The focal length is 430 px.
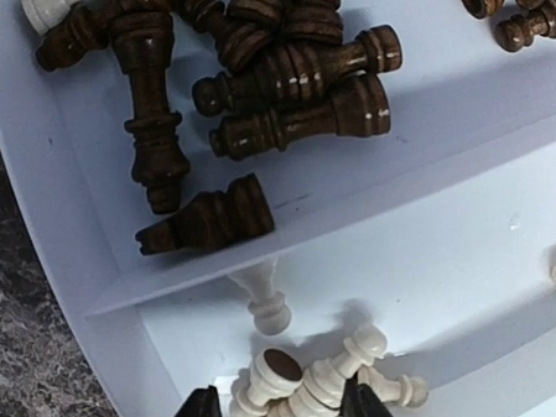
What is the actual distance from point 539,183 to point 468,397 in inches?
3.06

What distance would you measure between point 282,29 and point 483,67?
6.7 centimetres

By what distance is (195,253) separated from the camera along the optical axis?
0.383ft

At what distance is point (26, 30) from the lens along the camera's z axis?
10.2cm

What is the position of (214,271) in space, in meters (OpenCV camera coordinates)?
(-0.015, 0.015, 0.097)

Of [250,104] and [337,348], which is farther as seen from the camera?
[337,348]

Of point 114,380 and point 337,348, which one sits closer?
point 114,380

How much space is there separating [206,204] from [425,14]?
0.088 meters

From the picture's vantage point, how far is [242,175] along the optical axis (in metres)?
0.122

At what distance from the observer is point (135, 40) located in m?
0.102

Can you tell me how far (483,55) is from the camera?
12.0cm

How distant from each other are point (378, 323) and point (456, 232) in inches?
1.53

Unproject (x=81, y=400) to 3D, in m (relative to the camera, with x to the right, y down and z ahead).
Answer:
(-0.073, 0.073, 0.136)

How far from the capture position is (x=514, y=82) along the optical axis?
0.400 ft

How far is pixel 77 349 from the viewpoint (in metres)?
0.133

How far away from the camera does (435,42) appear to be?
0.119 metres

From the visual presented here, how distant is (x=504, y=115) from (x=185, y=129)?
10.2cm

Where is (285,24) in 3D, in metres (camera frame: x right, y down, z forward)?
(0.002, -0.049, 0.106)

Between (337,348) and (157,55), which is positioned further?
(337,348)

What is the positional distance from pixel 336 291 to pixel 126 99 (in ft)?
0.283

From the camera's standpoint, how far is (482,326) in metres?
0.136
